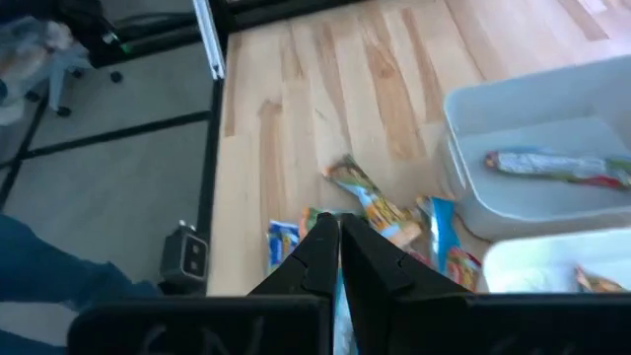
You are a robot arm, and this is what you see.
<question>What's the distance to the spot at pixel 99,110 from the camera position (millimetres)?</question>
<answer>1881 millimetres.</answer>
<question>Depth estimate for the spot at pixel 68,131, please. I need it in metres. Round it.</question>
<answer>1.85 metres.</answer>
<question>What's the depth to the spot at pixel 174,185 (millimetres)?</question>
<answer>1492 millimetres.</answer>
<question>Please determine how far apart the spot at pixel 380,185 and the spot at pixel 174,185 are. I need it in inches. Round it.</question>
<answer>52 inches.</answer>
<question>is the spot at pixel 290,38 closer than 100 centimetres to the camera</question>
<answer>Yes.</answer>
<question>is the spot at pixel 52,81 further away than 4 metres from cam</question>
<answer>No.</answer>
